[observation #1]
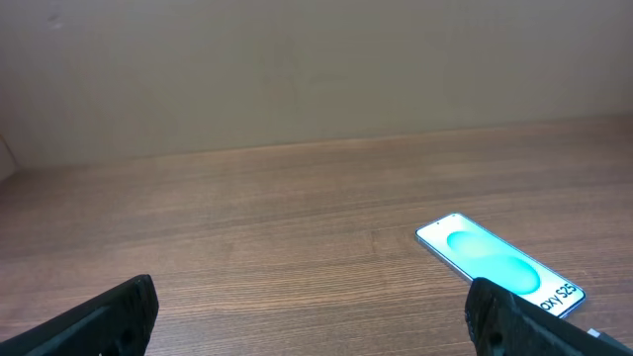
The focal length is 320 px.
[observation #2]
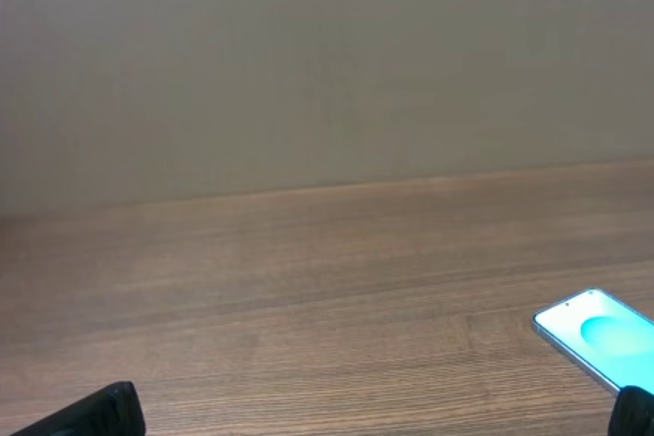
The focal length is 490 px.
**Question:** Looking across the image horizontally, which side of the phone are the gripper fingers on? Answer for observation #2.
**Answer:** Left

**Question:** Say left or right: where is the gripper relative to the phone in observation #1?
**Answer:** Left

